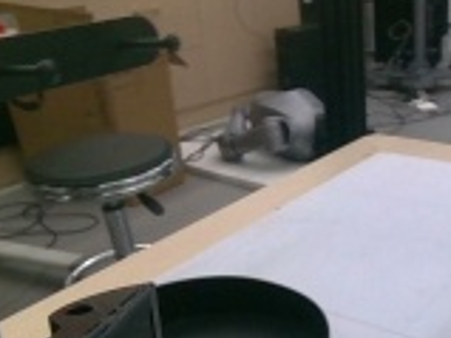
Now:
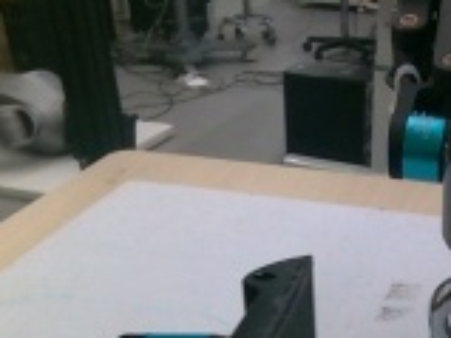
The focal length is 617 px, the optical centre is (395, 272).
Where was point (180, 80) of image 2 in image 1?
[411, 104]
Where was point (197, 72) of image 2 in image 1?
[427, 97]
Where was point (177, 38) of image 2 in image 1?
[413, 66]
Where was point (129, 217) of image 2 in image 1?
[382, 176]
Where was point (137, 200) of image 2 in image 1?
[388, 165]
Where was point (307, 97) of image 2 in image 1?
out of view
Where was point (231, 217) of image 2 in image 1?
out of view
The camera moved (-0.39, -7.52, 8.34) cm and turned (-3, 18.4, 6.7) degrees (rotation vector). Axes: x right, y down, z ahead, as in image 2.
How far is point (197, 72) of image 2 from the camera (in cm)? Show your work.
Same point in image 1: (427, 97)
Lens distortion: small
Without the rotation = (427, 97) rotated by (3, -18.4, -6.7) degrees = (199, 63)
Disparity in y = 63 - 72 = -9 px, too small to triangulate
Estimated depth ≈ 339.9 cm
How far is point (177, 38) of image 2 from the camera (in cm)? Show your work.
Same point in image 1: (413, 66)
Lens distortion: small
Without the rotation = (413, 66) rotated by (3, -18.4, -6.7) degrees = (180, 29)
Disparity in y = 29 - 38 = -9 px, too small to triangulate
Estimated depth ≈ 349.2 cm
